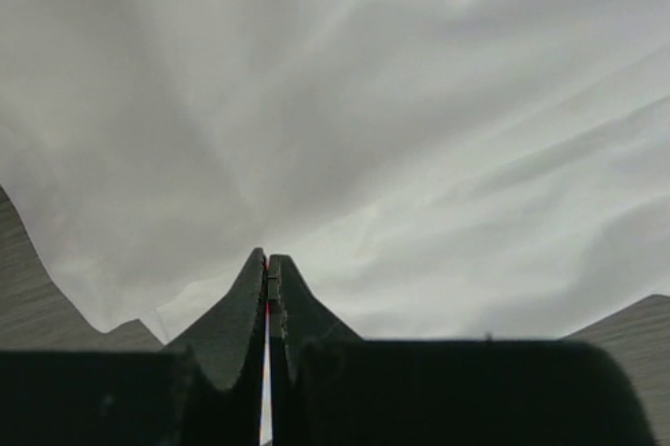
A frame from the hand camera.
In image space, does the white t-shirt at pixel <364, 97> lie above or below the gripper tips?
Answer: above
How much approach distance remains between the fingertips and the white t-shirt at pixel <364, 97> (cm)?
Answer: 5.0 centimetres
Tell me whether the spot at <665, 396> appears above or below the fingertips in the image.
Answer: below
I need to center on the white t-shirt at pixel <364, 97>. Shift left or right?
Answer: right
